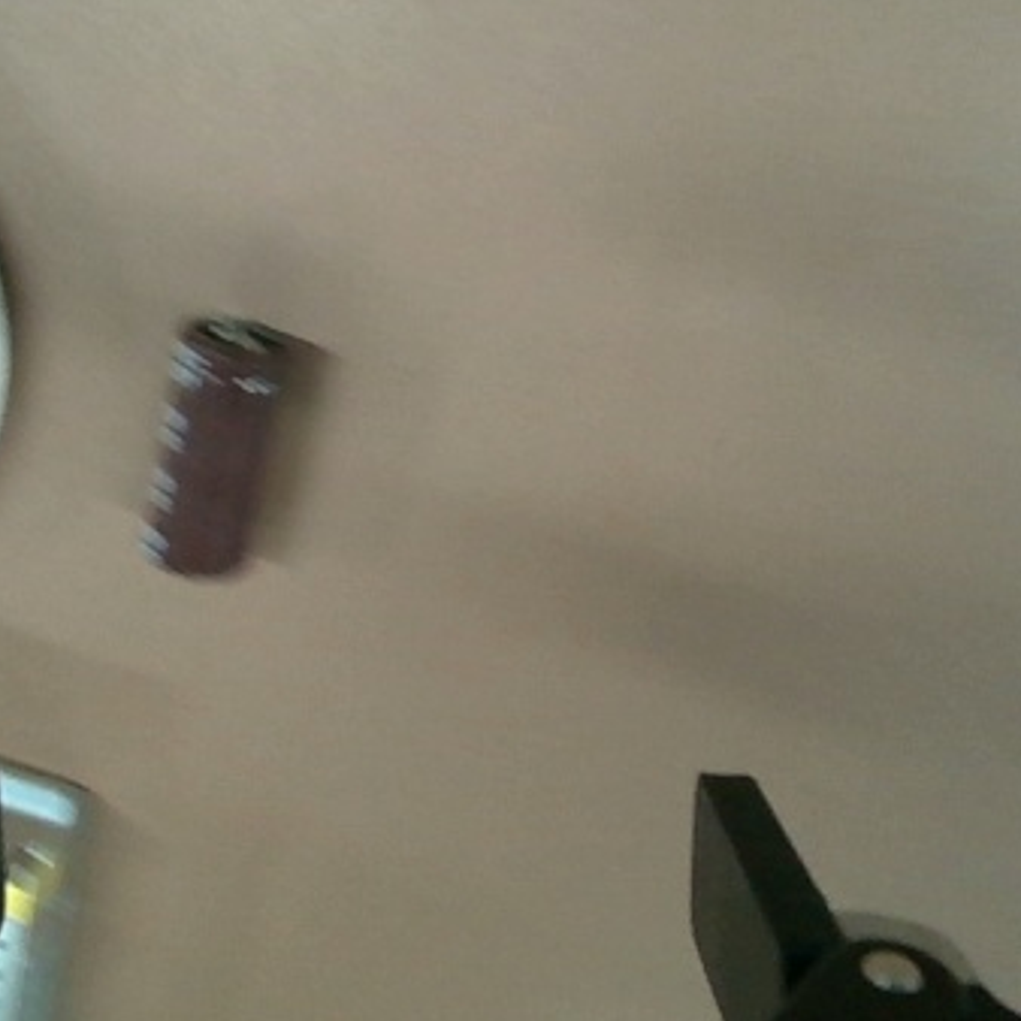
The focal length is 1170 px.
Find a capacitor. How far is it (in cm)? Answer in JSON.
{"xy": [215, 448], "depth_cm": 28.7}
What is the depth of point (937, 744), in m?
0.303
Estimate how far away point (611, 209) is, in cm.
28.0
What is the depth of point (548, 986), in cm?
34.3
